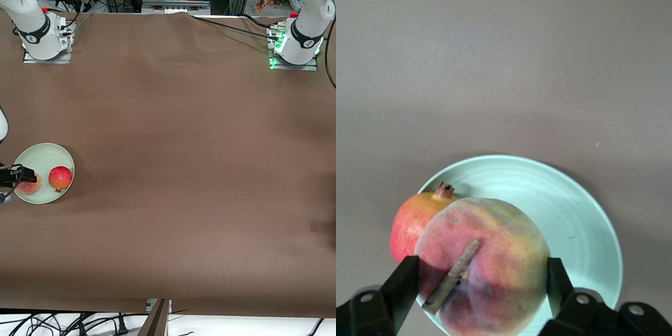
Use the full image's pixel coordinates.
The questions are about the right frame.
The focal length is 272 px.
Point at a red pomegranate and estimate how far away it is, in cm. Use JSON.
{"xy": [409, 224], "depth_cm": 23.7}
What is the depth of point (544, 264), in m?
0.141
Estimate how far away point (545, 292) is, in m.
0.139
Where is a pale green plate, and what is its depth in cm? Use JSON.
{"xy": [571, 217], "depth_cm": 26.7}
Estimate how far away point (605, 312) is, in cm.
10.8
